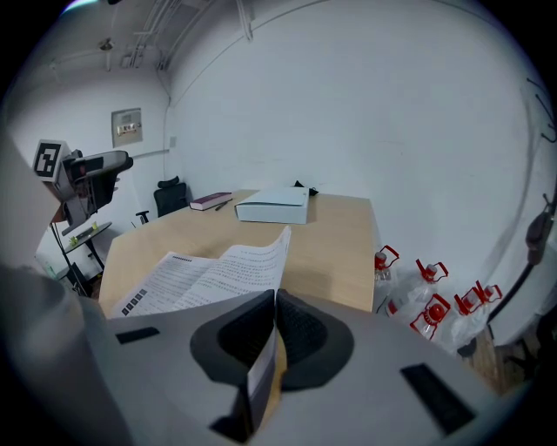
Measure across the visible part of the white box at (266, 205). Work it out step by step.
Actual size ≈ 23.8 cm
Endpoints: (235, 205), (307, 205)
Size in pixels = 307 - 235 = 72 px
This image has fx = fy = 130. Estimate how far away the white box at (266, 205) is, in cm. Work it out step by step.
Distance from the camera = focal length * actual size / size in pixels = 130 * 23.8 / 72 = 43.0 cm
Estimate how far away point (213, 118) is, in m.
0.946
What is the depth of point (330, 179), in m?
0.691
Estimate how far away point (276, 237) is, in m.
0.347
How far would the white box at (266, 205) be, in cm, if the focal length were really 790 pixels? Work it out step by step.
Distance from the camera = focal length * actual size / size in pixels = 790 * 23.8 / 72 = 261.1 cm
